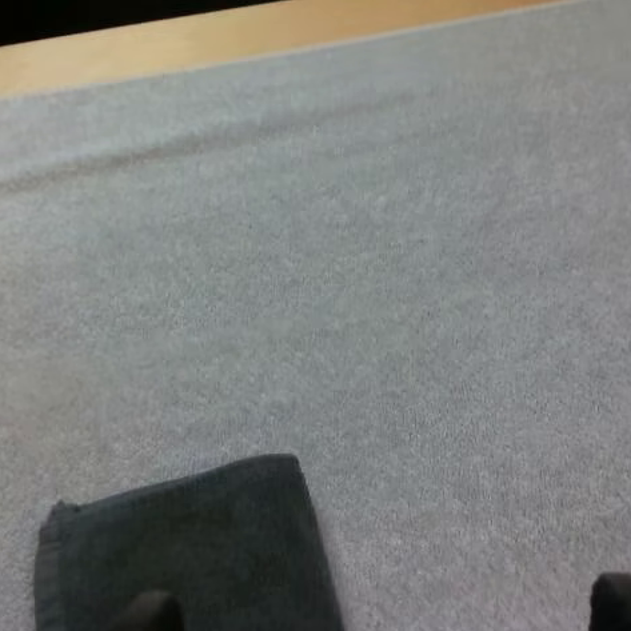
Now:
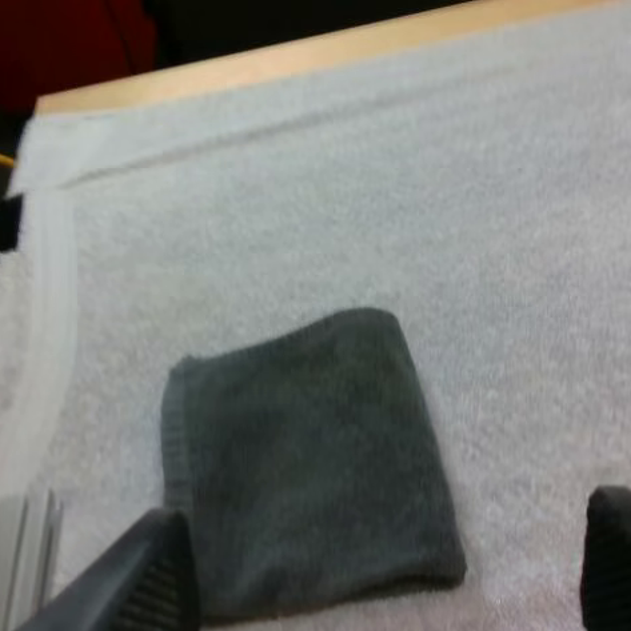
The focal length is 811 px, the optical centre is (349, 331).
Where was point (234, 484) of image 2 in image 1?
out of view
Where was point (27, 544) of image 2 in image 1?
out of view
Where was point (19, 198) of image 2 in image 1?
out of view
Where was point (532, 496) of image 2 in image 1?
out of view
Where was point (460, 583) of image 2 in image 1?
out of view
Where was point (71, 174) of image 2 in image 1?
out of view
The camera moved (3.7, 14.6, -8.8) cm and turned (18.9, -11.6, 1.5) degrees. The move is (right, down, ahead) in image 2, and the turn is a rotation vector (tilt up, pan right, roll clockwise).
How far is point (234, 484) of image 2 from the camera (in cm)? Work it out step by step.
Same point in image 1: out of view, so can't triangulate
Depth ≈ 36.8 cm
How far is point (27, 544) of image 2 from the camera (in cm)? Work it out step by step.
Same point in image 1: out of view, so can't triangulate
Depth ≈ 38.9 cm
